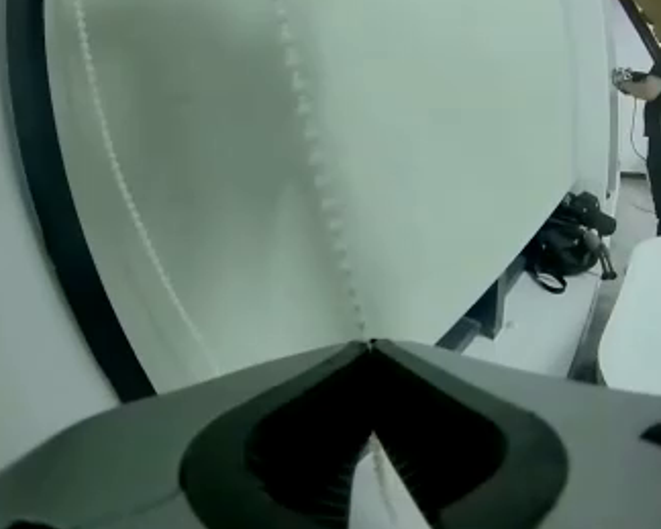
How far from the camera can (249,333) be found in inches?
9.75

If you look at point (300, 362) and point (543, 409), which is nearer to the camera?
point (543, 409)

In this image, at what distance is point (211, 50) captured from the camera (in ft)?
0.523

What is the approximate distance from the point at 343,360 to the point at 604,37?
140.8cm

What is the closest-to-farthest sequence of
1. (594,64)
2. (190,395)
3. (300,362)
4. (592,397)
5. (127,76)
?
(592,397) → (190,395) → (300,362) → (127,76) → (594,64)

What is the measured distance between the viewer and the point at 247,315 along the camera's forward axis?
0.242 m

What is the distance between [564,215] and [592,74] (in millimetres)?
564

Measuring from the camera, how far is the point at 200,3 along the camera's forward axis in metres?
0.143

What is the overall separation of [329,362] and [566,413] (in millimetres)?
66

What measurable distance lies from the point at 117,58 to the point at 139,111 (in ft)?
0.108

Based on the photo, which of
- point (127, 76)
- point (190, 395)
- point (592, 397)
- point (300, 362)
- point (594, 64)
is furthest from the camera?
point (594, 64)

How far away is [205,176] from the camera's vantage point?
188mm

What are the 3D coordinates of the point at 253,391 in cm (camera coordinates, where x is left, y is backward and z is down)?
(2.1, -8.3, 3.4)

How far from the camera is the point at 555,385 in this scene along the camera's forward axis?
0.068 meters

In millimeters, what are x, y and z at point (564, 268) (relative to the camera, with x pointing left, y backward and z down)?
(-808, -912, 50)

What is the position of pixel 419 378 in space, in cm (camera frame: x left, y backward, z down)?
(-2.4, -8.5, 3.3)

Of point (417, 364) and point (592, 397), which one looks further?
point (417, 364)

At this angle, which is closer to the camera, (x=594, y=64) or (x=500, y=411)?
(x=500, y=411)

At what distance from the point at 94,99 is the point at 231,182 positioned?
99mm

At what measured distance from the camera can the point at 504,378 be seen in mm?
77

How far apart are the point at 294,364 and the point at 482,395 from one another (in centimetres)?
5.5

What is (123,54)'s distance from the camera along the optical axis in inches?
5.10

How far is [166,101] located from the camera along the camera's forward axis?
0.510 ft
